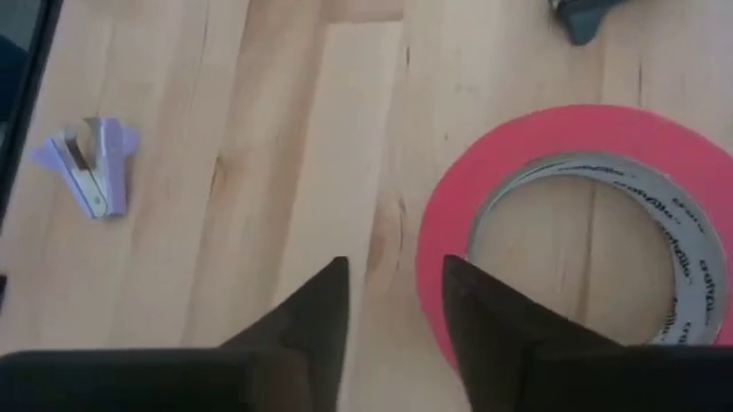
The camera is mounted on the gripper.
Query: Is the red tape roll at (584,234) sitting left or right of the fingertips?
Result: right
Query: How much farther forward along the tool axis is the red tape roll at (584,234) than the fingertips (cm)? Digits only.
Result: 4.3
